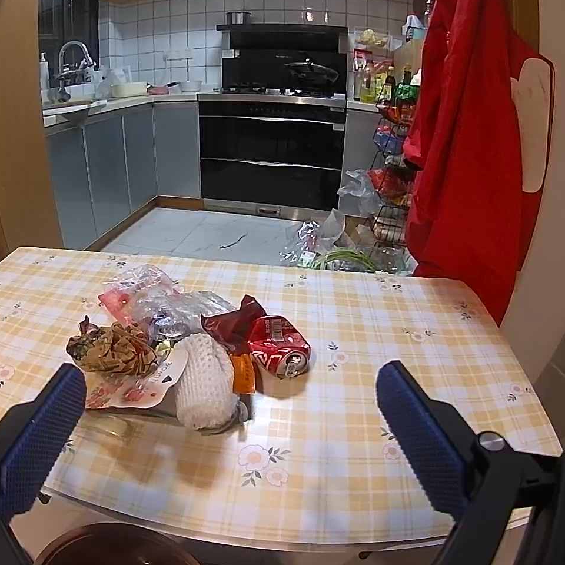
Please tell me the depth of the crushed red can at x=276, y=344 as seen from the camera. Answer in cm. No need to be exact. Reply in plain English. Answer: The range from the camera to the crushed red can at x=276, y=344 is 53 cm.
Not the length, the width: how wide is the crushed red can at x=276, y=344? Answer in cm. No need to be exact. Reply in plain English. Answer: The physical width of the crushed red can at x=276, y=344 comes out to 11 cm.
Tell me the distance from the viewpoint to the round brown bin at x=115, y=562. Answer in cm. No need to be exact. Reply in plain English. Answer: The round brown bin at x=115, y=562 sits 41 cm from the camera.
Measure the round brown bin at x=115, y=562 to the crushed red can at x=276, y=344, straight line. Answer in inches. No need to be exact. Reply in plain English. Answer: The direct distance between the round brown bin at x=115, y=562 and the crushed red can at x=276, y=344 works out to 18 in.
